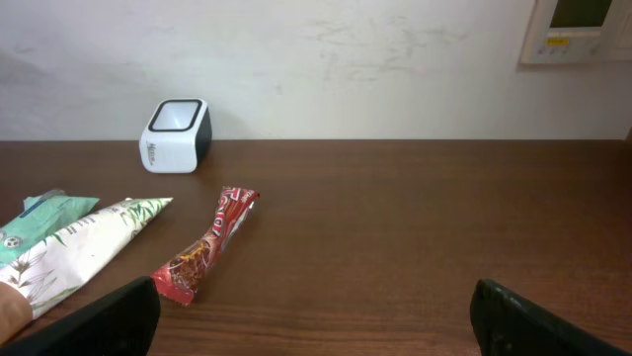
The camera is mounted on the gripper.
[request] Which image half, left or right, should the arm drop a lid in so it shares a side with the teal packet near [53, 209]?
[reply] left
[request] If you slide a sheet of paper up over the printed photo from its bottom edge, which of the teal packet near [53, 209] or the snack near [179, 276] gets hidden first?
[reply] the snack
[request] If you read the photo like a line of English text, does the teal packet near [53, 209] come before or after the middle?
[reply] before
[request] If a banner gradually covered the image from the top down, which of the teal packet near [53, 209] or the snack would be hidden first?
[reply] the teal packet
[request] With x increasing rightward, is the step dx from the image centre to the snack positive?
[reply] no
